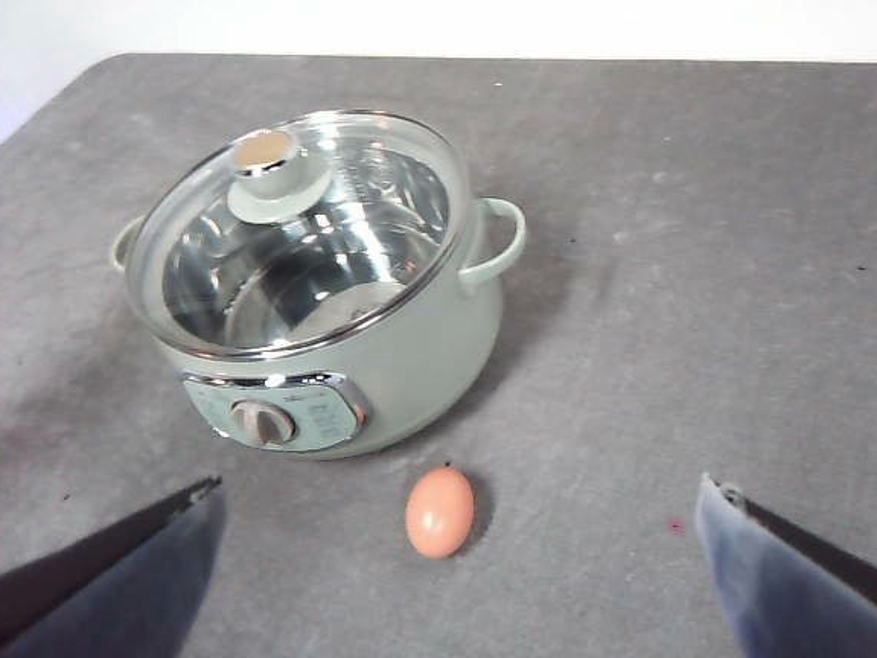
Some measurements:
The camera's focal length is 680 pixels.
Prompt: From the camera's view, to sweep the lid away from the gripper, do you sweep to the right?
Response: no

Prompt: In top-left-origin pixel coordinates, would checking whether the y of the lid exceeds the y of the egg @ (440,506) return true?
Response: no

